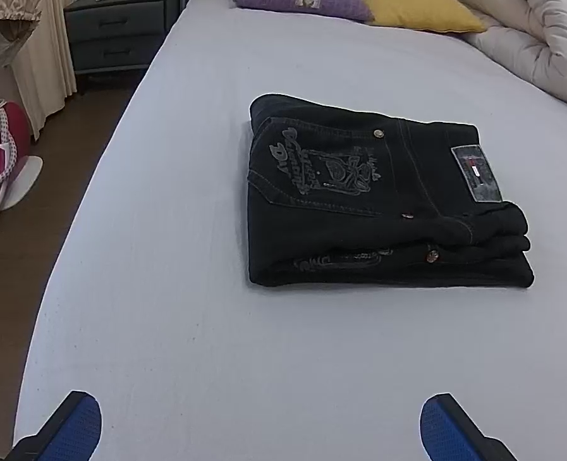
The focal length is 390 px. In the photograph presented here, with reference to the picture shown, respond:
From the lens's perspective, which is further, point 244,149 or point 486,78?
point 486,78

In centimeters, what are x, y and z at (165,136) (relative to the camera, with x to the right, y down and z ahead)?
(-12.9, -10.7, 41.8)

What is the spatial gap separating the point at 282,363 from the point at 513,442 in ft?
0.550

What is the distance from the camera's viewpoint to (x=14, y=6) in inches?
33.07

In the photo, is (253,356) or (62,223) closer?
(253,356)

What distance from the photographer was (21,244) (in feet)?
3.288

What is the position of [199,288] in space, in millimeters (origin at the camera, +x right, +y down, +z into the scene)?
(-58, 39, 266)

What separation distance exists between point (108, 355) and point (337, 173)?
0.239m

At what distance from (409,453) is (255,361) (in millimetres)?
110

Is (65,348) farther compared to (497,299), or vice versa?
(497,299)

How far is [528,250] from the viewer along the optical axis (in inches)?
13.82

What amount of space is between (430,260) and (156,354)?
0.674 feet

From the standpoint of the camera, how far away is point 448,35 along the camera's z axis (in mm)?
1226

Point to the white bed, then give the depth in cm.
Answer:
(272,358), 23.3 cm

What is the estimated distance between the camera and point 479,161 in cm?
39.2

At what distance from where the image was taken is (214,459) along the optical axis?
0.593 ft

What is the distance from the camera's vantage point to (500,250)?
0.998ft

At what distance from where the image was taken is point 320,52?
29.20 inches
